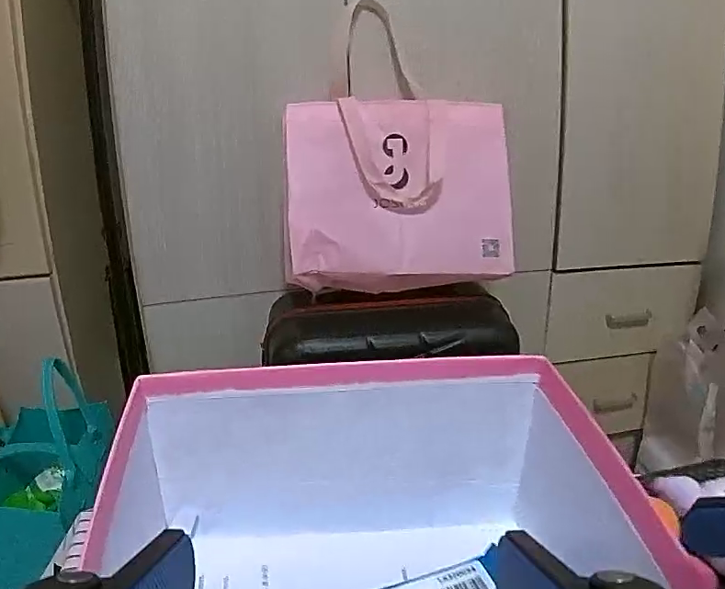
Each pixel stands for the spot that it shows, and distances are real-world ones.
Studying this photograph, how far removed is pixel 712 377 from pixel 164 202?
1017 millimetres

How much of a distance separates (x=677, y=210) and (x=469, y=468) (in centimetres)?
101.3

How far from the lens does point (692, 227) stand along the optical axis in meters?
1.196

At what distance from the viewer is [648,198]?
115.5 cm

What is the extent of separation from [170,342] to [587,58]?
82.5 centimetres

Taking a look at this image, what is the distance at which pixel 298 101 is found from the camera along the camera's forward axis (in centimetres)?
98.5

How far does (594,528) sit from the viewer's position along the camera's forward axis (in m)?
0.262

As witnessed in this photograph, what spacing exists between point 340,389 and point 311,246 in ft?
1.993

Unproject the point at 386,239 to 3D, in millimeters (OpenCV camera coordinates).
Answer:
(33, -76, 938)

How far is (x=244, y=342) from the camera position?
1110 mm

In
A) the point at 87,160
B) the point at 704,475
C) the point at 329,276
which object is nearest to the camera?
the point at 704,475

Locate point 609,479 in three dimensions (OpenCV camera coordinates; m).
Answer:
(0.100, 0.071, 0.255)

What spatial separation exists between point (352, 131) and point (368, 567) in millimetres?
710

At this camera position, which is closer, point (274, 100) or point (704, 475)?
point (704, 475)

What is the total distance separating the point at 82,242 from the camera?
1207 mm

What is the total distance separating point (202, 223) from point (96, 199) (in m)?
0.358

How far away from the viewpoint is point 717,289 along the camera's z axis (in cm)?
120.9

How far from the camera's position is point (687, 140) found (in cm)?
112.3

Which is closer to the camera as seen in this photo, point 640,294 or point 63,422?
point 63,422

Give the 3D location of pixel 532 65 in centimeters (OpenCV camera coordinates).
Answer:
(26.8, -36.8, 102.8)

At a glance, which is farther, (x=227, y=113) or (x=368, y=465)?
(x=227, y=113)

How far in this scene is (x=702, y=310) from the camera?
48.81 inches

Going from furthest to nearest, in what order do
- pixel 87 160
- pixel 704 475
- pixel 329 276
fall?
pixel 87 160
pixel 329 276
pixel 704 475
